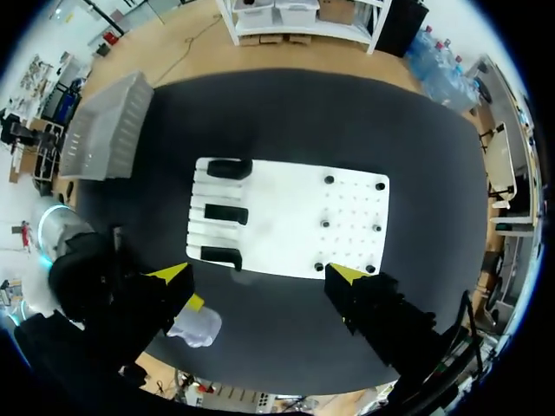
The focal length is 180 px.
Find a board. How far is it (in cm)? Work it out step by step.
Location: (286, 221)
Edge pixels: (281, 275), (293, 163)
Span in pixels = sqrt((293 - 281)^2 + (275 - 163)^2) = 113 px
Actual span: about 15.8 cm
Depth = focal length * actual span / span in pixels = 180 * 15.8 / 113 = 25.2 cm
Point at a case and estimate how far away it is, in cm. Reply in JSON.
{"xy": [197, 326], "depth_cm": 10.2}
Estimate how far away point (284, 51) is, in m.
1.073
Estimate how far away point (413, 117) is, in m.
0.229
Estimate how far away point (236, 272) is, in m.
0.258
